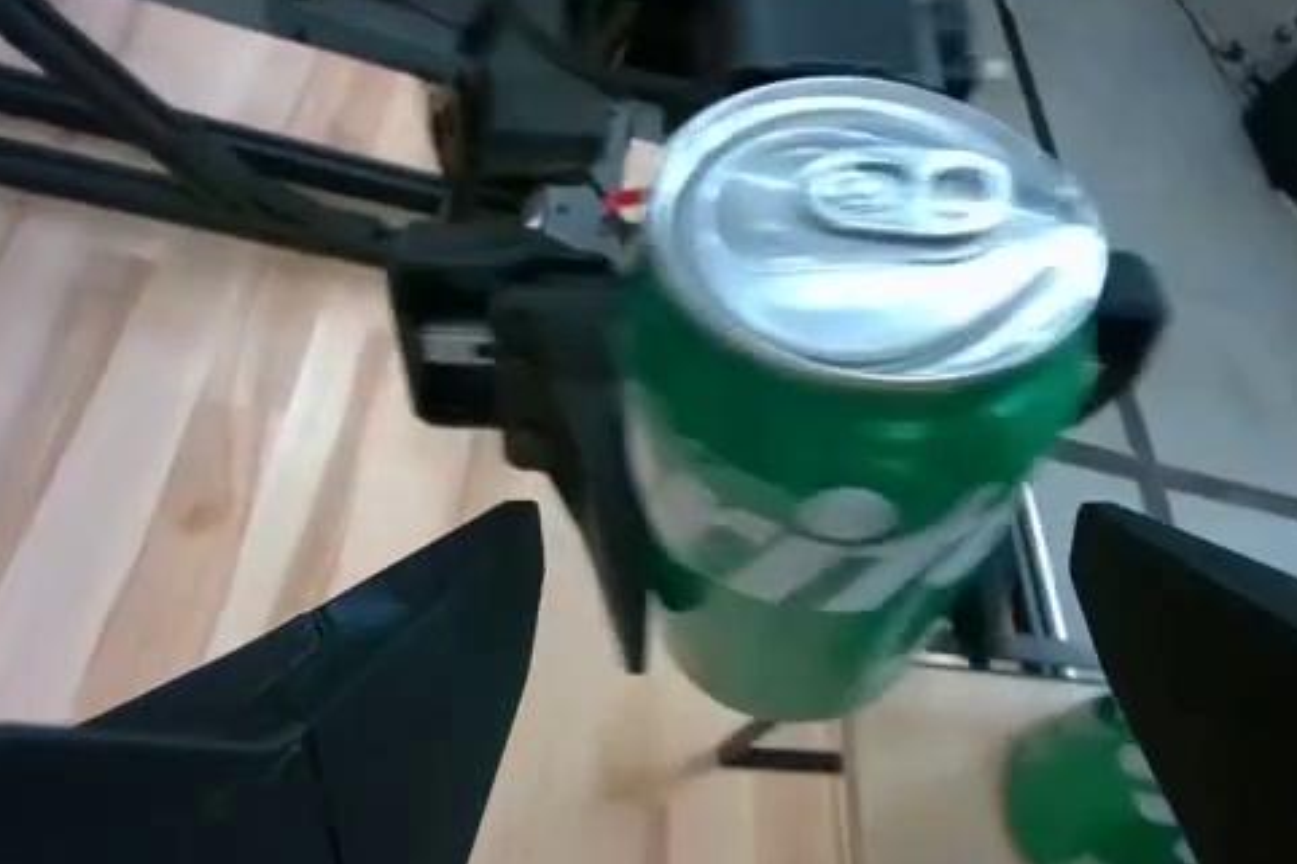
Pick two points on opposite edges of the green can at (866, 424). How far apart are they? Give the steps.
Real size ≈ 10.3 cm
Opposite edges: (866, 79), (866, 701)
Size in the image = 701 − 79 = 622 px
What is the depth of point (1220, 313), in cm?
243.8
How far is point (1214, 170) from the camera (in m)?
2.924
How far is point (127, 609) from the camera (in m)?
0.395
